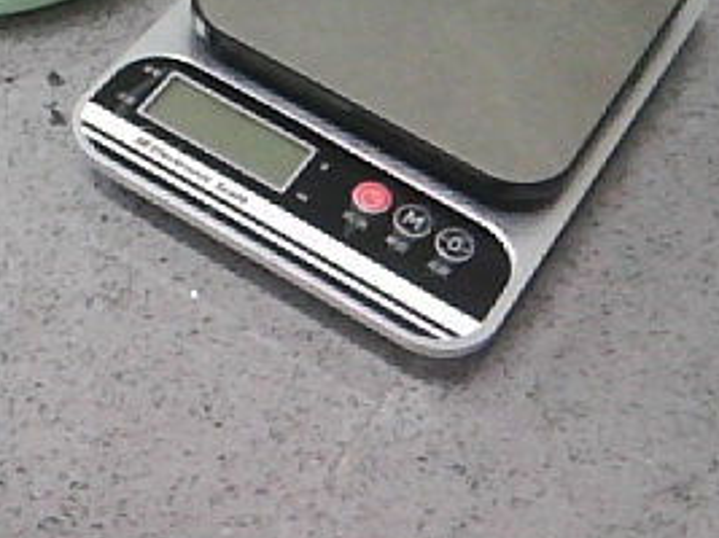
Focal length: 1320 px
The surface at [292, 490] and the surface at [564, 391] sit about 3.6 inches from each other.
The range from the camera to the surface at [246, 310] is 15.8 inches.
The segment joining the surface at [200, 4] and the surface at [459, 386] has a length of 5.8 inches.
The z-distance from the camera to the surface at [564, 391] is 16.0 inches.
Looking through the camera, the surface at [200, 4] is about 16.7 inches away.
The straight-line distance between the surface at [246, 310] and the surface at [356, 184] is 2.0 inches.
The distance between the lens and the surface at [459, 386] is 15.8 inches.
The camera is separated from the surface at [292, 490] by 14.5 inches.
